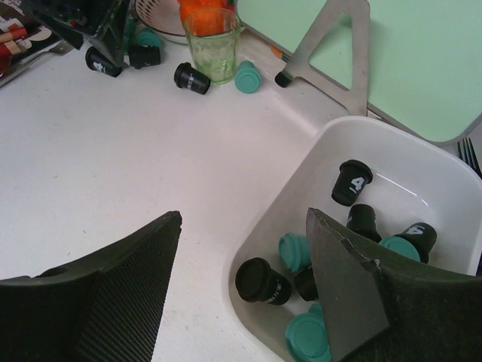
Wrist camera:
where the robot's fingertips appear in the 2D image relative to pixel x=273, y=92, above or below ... Below.
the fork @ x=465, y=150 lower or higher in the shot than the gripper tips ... Higher.
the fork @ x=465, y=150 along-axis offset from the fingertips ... 18 cm.
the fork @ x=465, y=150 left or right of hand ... Right.
